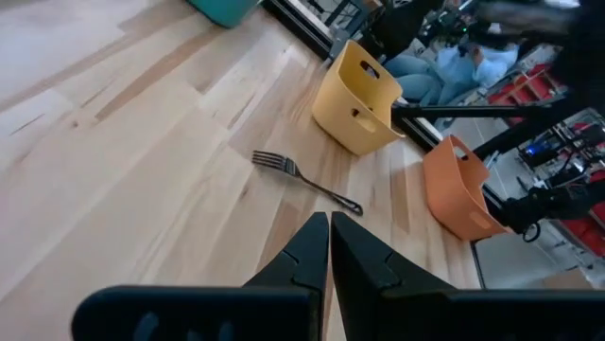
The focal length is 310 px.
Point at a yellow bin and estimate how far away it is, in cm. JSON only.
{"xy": [355, 114], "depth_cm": 44.3}
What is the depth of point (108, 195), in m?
0.229
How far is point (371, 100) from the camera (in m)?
0.611
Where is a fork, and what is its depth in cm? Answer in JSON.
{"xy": [271, 160], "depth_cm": 35.6}
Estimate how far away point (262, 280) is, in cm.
6.1
